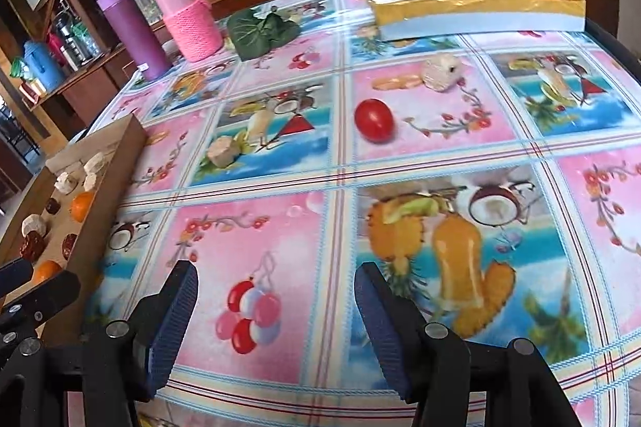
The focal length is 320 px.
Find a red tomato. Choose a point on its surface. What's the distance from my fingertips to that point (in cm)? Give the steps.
Where the fingertips would meet: pixel (277, 270), depth ≈ 12.9 cm
Red tomato: pixel (372, 116), depth ≈ 21.2 cm
Ahead = object depth - fingertip depth = 21.2 - 12.9 = 8.3 cm
Right of the fingertips ≈ 6.8 cm
Down from the fingertips ≈ -8.3 cm
Total distance = √(ahead² + right² + down²) = √(8.3² + 6.8² + (-8.3)²) = 13.6 cm
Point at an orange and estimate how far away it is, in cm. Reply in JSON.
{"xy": [79, 208], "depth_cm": 27.6}
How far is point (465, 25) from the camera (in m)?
0.280
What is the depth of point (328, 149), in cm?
24.3
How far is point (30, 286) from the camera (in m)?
0.262
